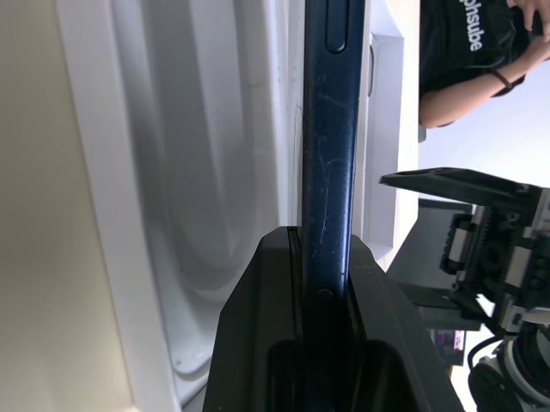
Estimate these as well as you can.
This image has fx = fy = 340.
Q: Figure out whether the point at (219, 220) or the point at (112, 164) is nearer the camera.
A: point at (112, 164)
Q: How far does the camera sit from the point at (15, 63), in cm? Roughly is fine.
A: 8
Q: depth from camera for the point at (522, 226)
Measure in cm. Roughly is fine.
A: 16
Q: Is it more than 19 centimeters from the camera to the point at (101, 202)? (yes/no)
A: No.
